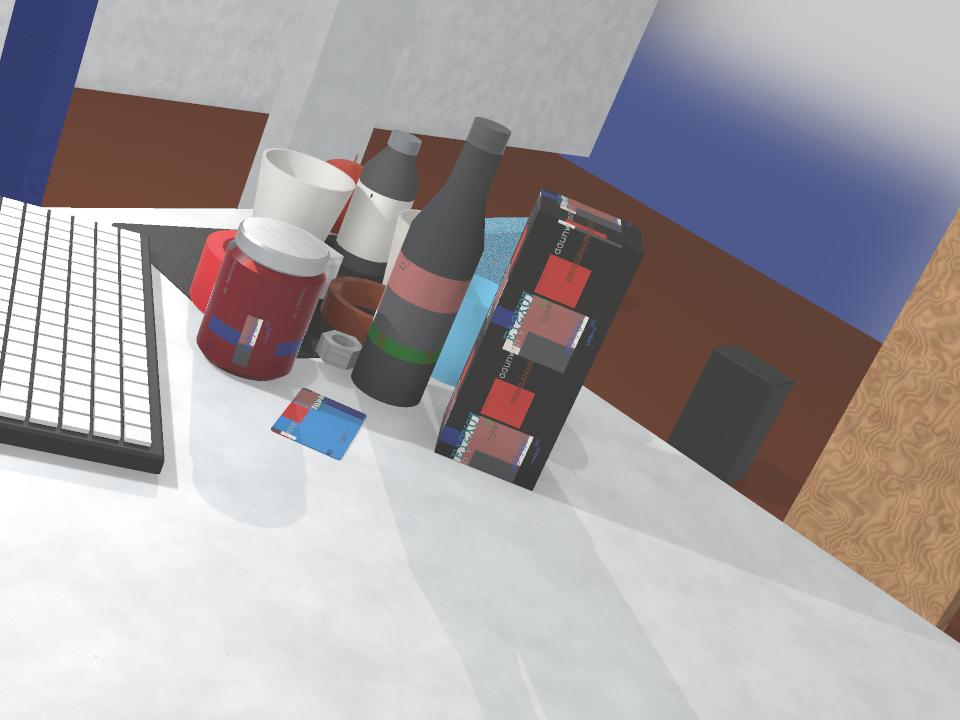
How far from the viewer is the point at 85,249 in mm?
1035

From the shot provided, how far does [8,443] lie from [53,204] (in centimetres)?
274.5

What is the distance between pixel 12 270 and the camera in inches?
37.53

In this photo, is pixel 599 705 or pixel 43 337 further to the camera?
pixel 43 337

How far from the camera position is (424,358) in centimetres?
103.1

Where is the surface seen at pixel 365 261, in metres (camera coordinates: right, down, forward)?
(-0.111, -0.095, 1.272)

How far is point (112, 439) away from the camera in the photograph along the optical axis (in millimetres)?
809

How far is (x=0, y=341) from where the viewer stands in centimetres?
85.6

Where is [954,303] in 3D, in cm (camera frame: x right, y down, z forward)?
(97.4, -11.6, 270.2)

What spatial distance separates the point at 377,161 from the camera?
4.099ft

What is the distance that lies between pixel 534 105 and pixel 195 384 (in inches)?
203.52

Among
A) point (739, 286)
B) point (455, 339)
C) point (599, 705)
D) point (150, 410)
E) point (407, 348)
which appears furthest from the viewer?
point (739, 286)

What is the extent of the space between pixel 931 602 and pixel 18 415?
239.5 centimetres

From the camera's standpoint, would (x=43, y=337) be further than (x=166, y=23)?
No

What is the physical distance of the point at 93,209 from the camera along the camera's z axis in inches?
45.71

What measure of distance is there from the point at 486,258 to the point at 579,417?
2287mm

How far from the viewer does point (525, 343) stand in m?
0.959
